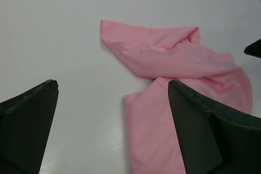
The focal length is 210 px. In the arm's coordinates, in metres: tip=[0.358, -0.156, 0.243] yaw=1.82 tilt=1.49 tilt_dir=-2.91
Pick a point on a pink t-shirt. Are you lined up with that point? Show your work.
Pink t-shirt: pixel (177, 62)
Spot straight below the gripper: (87, 147)
Gap right in the image ≈ 0.168 m
Gap up in the image ≈ 0.165 m
Image right, in the arm's axes = (cos(yaw), sin(yaw)) = (cos(1.82), sin(1.82)) = (-0.247, 0.969)
Image up, in the arm's axes = (-sin(yaw), cos(yaw)) = (-0.969, -0.247)
Move = gap right × image right + gap up × image up = 0.168 × (-0.247, 0.969) + 0.165 × (-0.969, -0.247) = (-0.201, 0.122) m
Target = tip + move = (0.358, -0.156) + (-0.201, 0.122) = (0.157, -0.034) m
Distance to move = √((-0.201)² + 0.122²) = 0.235 m
Lined up (within 0.02 m)? 0.235 ≥ 0.02, so no
